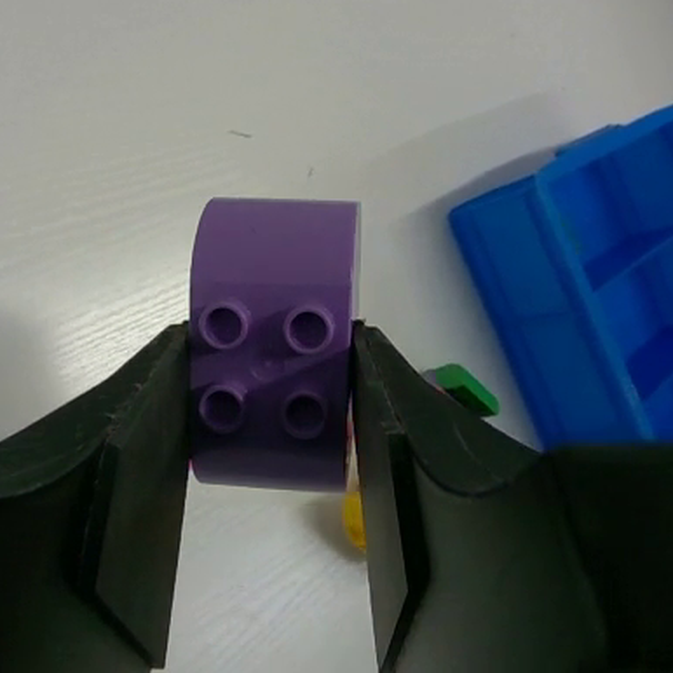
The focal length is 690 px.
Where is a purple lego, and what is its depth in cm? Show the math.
Position in the image: (274, 262)
Edge pixels: (262, 485), (277, 201)
Size in pixels = √((277 − 262)² + (485 − 201)²) = 284 px
Actual size ≈ 5.7 cm
Depth = focal length × actual size / size in pixels = 690 × 5.7 / 284 = 13.8 cm
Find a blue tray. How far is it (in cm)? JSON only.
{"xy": [612, 271], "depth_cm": 48.6}
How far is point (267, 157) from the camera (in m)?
0.406
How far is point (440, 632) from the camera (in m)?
0.065
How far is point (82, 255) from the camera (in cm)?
33.9
